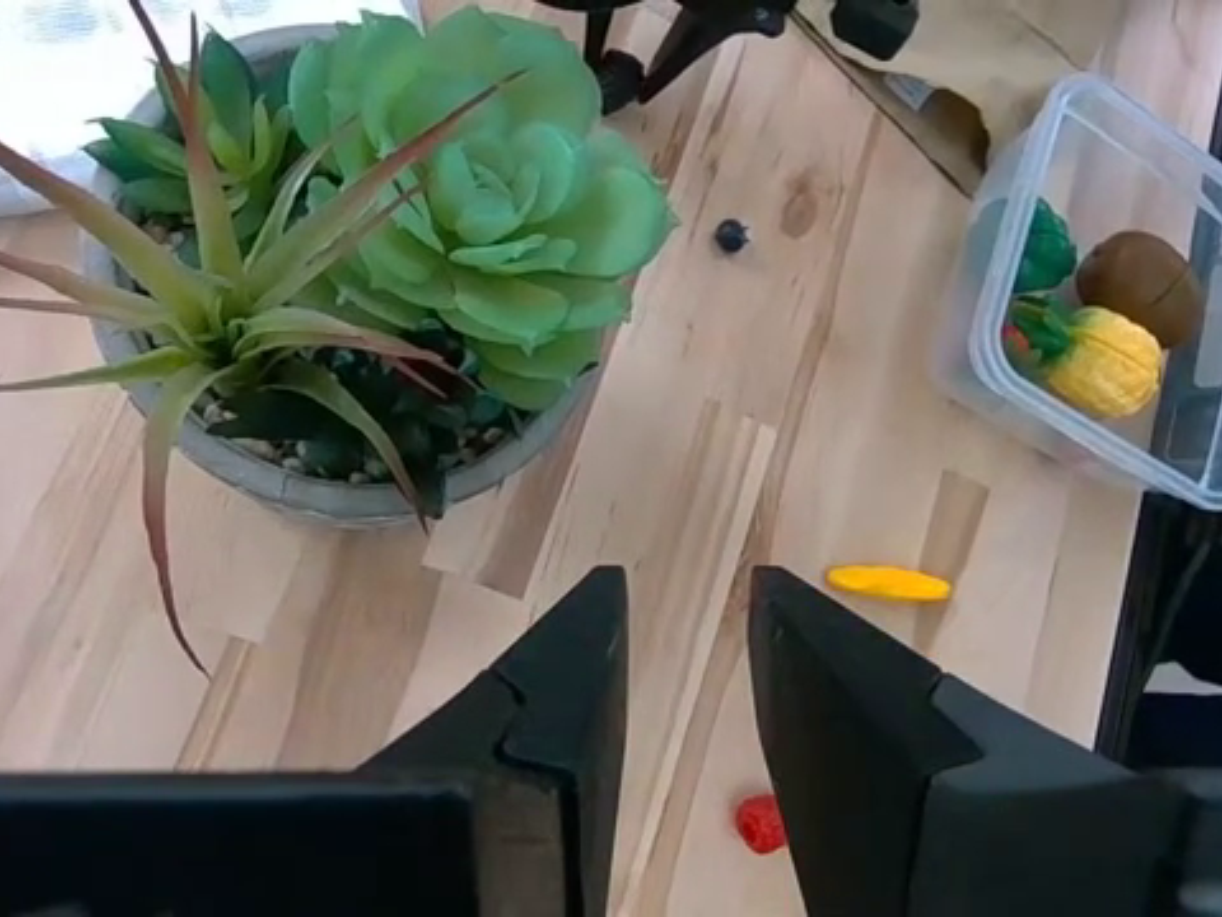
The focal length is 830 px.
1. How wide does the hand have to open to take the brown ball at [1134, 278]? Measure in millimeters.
Around 44 mm
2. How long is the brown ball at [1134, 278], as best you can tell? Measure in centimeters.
Around 6.5 cm
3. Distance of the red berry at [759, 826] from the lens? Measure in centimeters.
Around 35.7 cm
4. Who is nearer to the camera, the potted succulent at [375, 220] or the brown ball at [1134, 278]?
The potted succulent
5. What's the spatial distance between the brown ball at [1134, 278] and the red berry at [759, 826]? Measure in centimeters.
Around 33.1 cm
